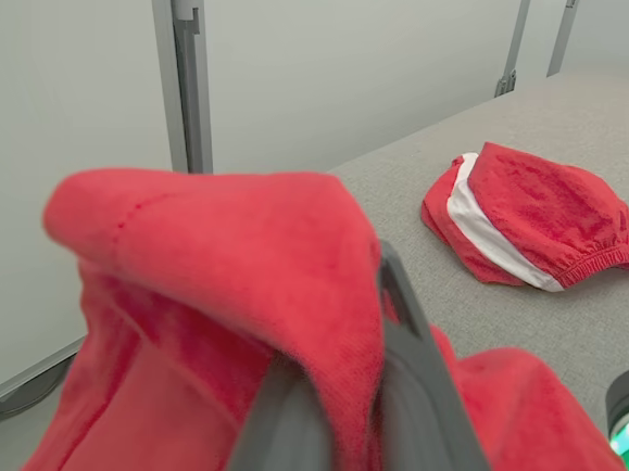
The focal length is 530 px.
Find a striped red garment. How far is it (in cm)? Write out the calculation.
Pixel: (542, 214)
Edge pixels: (525, 284), (560, 164)
Size in the image = √((560 - 525)² + (284 - 164)²) = 125 px
True size ≈ 11.2 cm
Distance = focal length · true size / size in the image = 530 · 11.2 / 125 = 47.5 cm
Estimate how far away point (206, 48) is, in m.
0.737
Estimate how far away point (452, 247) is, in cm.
50.3
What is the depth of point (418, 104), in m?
1.276
